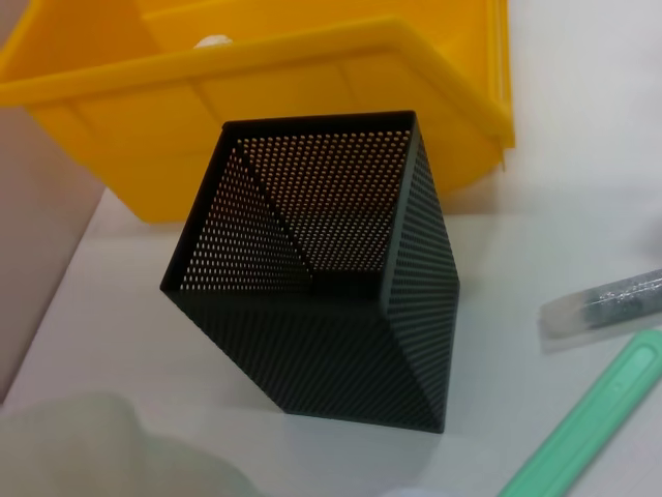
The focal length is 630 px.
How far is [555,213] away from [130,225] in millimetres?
237

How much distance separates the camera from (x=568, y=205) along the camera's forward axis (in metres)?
0.29

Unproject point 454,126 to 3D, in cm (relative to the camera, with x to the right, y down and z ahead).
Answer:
(5.5, -5.2, 26.6)

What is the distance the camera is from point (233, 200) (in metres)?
0.23

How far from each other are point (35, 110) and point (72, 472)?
15.6 centimetres

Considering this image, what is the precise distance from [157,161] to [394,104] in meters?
0.12

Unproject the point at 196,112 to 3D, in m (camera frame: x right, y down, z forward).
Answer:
(-0.055, -0.060, 0.274)

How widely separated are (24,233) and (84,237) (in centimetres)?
4.2

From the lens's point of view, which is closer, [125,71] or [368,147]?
[368,147]

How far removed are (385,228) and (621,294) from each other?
0.314 feet

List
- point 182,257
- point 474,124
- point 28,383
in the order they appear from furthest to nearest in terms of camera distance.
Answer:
point 28,383, point 474,124, point 182,257

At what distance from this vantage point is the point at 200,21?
37.9 cm

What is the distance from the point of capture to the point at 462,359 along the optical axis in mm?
268

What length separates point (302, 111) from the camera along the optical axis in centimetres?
26.7

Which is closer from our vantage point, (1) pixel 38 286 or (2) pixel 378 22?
(2) pixel 378 22

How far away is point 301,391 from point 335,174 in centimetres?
8.5

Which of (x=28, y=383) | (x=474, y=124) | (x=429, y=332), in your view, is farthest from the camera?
(x=28, y=383)

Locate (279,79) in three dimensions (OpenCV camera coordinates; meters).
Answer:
(-0.017, -0.068, 0.251)

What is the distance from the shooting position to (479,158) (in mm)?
284

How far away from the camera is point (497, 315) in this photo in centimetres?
27.5

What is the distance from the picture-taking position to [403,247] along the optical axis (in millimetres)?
191

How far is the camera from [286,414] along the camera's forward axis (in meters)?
0.28

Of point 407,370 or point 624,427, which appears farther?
point 624,427
